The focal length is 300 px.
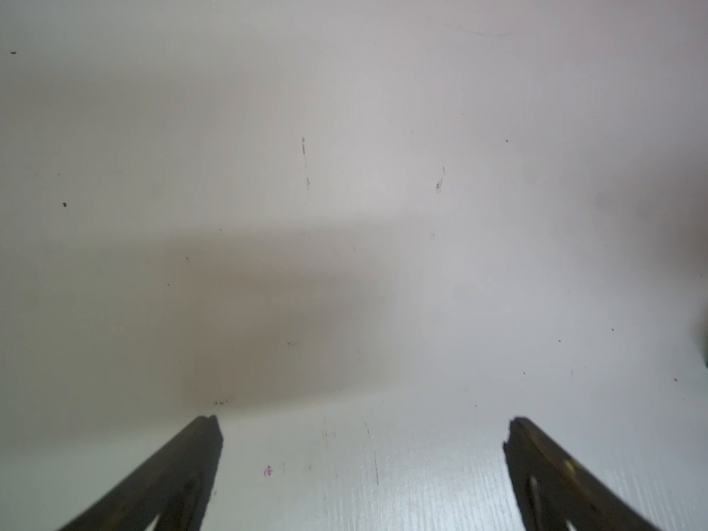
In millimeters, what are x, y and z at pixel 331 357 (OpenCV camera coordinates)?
(-13, 50, 174)

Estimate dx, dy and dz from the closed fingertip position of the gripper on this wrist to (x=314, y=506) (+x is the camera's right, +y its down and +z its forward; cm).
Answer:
(-2.3, 6.8, 6.1)

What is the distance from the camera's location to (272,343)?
17.1 cm

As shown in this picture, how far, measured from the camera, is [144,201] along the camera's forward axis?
0.590 feet

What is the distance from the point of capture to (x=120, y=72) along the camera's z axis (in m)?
0.20

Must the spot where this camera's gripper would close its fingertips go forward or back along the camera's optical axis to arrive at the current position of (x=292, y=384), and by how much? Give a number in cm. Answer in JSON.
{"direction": "forward", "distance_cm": 7.2}

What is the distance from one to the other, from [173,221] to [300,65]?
0.14m

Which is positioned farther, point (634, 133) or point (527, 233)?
point (634, 133)

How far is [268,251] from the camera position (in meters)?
0.18

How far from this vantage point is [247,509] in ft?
0.50

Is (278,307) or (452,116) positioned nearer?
(278,307)

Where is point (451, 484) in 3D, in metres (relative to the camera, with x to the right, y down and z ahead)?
(0.055, 0.116, 0.167)

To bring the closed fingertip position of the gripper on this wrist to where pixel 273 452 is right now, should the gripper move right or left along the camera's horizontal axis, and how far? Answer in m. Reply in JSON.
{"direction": "left", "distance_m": 0.045}

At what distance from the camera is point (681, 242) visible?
0.745ft

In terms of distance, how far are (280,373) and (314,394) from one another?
0.02 metres

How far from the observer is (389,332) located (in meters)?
0.18

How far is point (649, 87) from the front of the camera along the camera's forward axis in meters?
0.26

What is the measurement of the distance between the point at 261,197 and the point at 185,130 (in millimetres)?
64

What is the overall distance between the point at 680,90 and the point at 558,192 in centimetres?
18.6

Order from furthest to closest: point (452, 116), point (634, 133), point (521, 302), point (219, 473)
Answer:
point (634, 133), point (452, 116), point (521, 302), point (219, 473)

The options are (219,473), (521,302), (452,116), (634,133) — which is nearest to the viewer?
(219,473)

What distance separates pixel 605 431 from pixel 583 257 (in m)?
0.11

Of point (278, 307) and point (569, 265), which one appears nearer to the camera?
point (278, 307)

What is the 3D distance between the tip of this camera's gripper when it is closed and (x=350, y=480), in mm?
88

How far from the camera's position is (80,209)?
0.17 m

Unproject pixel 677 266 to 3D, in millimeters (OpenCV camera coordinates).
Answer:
(250, 0, 221)

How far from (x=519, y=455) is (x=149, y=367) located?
0.17m
